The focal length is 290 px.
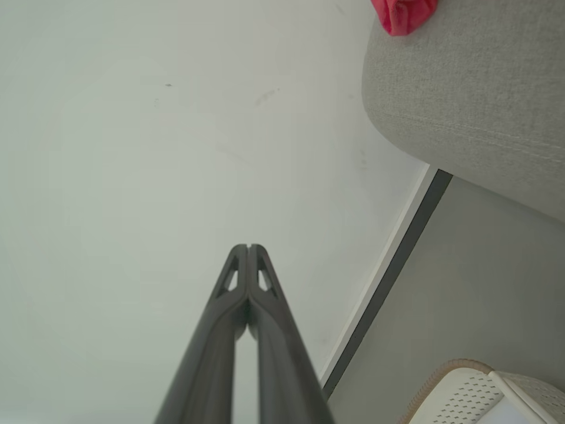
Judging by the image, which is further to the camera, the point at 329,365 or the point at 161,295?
the point at 329,365

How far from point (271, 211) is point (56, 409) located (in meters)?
0.90

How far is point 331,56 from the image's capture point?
51.7cm

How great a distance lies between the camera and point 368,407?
0.73 metres

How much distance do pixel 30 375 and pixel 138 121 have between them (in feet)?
2.53

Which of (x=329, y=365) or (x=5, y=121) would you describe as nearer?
(x=5, y=121)

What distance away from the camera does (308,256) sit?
26.26 inches

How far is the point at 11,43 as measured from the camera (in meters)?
0.41

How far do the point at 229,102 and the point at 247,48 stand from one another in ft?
0.29

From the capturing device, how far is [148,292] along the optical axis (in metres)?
0.63

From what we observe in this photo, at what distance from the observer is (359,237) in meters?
0.67

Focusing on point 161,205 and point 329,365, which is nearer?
point 161,205

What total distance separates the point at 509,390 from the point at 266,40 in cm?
58.0

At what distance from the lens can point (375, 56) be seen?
0.36 metres

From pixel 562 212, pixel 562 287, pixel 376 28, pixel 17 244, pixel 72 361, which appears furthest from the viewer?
pixel 72 361

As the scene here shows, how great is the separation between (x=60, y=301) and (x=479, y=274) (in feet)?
2.92

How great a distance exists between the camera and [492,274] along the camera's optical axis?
0.53m

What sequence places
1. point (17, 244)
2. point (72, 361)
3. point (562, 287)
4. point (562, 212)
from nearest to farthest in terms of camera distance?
point (562, 212), point (562, 287), point (17, 244), point (72, 361)

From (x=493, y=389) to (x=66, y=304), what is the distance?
0.84 metres

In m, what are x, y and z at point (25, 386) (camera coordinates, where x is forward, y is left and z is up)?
(0.677, 0.731, -0.495)

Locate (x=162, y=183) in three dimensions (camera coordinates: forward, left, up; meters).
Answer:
(0.543, 0.237, 0.057)

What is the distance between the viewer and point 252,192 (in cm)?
58.3

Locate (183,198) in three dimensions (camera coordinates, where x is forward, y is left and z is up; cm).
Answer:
(56.2, 20.2, 2.7)
